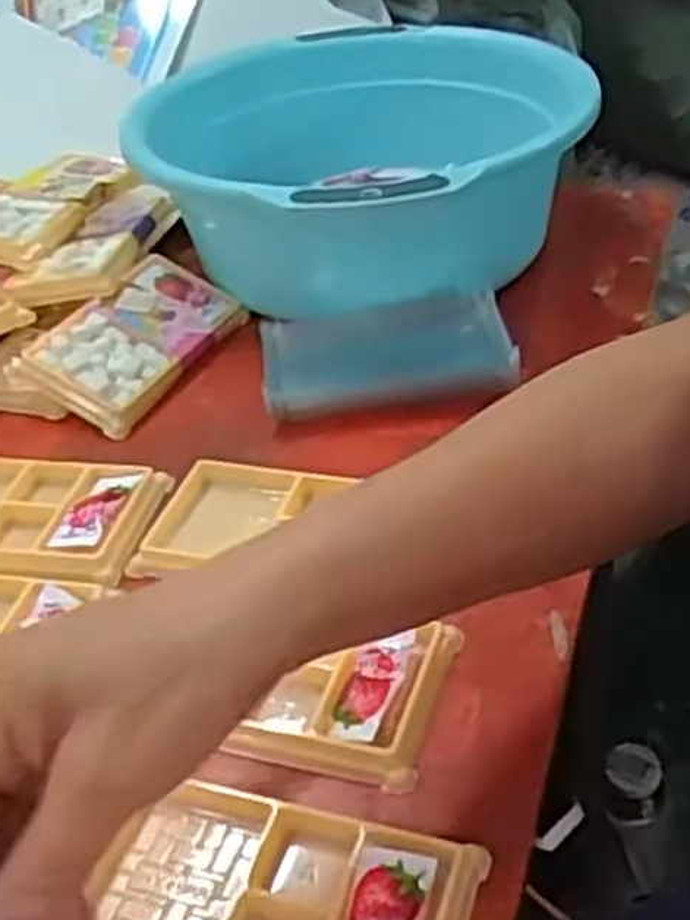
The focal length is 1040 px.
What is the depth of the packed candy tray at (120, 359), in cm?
63.3
